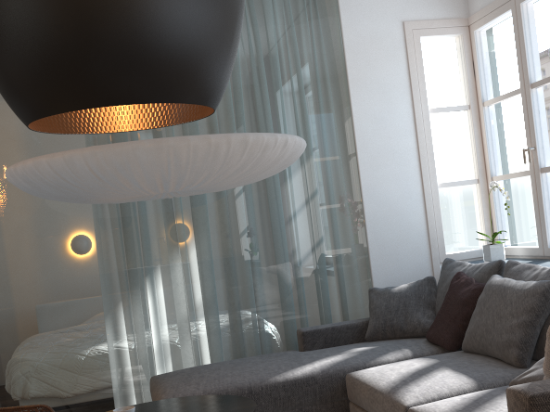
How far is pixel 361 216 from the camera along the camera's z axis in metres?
5.60

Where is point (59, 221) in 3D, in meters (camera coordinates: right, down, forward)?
(-1.33, 0.10, 5.23)

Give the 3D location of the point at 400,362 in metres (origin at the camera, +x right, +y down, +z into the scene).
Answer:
(0.66, 0.83, 4.26)

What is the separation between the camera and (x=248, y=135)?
364cm

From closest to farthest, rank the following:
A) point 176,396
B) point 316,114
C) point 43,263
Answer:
point 176,396 → point 43,263 → point 316,114

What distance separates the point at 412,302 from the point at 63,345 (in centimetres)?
219

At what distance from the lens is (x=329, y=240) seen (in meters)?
5.55

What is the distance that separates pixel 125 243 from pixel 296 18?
1.88 meters

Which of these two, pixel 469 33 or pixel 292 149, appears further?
pixel 469 33

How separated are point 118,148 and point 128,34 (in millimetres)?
2435

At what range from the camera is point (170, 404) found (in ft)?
12.4

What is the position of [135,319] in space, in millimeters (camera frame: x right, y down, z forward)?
(-881, 726, 5288)

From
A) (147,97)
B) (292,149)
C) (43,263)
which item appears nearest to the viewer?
(147,97)

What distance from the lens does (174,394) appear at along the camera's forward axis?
429 cm

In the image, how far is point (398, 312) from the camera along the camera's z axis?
198 inches

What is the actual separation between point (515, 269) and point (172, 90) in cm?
347

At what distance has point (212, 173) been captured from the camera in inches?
147

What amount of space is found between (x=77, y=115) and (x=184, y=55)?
12.9 inches

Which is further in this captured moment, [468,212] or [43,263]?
[468,212]

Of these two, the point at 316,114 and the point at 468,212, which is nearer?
the point at 316,114

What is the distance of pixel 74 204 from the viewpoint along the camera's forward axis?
526cm

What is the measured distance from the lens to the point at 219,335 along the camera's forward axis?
5383 mm

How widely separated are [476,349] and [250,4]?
277cm
